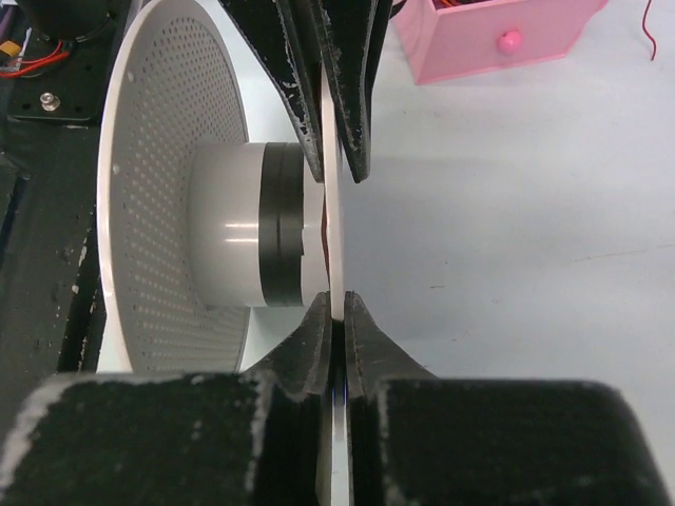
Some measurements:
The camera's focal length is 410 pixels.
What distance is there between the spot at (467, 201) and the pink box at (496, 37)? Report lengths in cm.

13.6 cm

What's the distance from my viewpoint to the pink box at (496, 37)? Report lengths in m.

0.332 m

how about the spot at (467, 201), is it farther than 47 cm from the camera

No

